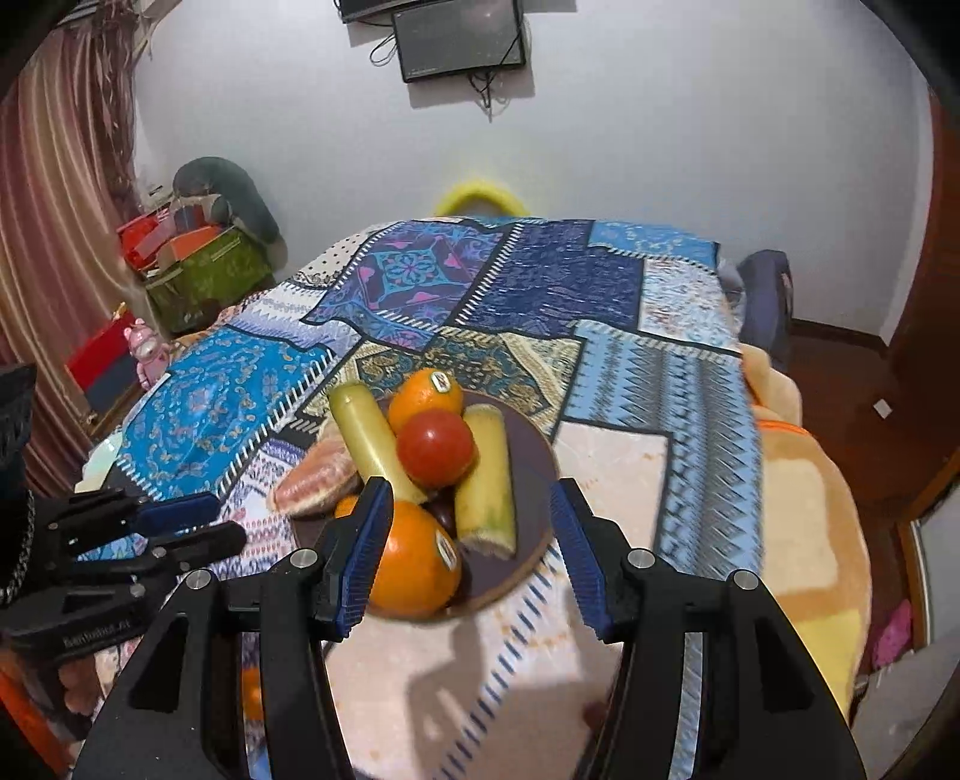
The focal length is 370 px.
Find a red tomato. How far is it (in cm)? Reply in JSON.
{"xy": [435, 443], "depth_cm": 21.6}
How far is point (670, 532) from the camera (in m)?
0.21
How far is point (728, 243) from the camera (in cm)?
103.7
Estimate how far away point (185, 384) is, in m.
0.35
